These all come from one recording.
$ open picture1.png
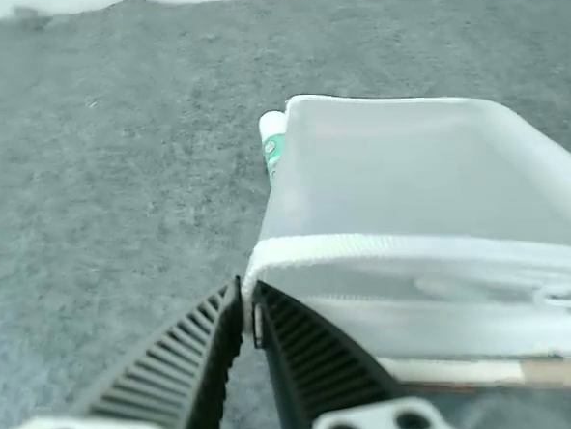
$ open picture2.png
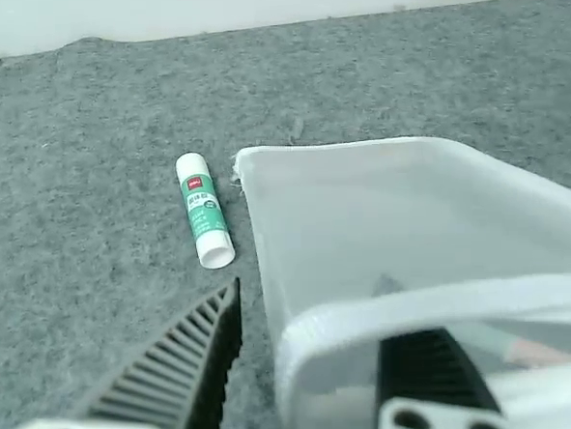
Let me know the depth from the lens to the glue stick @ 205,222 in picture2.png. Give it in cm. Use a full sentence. The glue stick @ 205,222 in picture2.png appears at a camera distance of 28.1 cm.
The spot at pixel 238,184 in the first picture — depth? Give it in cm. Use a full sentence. Judging by eye, the spot at pixel 238,184 in the first picture is 29.6 cm from the camera.
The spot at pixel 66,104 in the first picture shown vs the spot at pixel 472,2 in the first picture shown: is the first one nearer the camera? yes
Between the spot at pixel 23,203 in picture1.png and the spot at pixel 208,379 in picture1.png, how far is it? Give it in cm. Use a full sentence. The vector from the spot at pixel 208,379 in picture1.png to the spot at pixel 23,203 in picture1.png has a length of 24.8 cm.
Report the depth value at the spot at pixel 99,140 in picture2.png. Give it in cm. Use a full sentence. From the lens, the spot at pixel 99,140 in picture2.png is about 35.5 cm away.
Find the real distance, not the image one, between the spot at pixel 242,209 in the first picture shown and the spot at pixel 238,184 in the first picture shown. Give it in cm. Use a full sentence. The spot at pixel 242,209 in the first picture shown and the spot at pixel 238,184 in the first picture shown sit about 2.3 cm from each other.
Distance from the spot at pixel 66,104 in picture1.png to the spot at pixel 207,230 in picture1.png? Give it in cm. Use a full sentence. The vector from the spot at pixel 207,230 in picture1.png to the spot at pixel 66,104 in picture1.png has a length of 17.1 cm.
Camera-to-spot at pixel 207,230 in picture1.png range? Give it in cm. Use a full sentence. Judging by eye, the spot at pixel 207,230 in picture1.png is 27.2 cm from the camera.
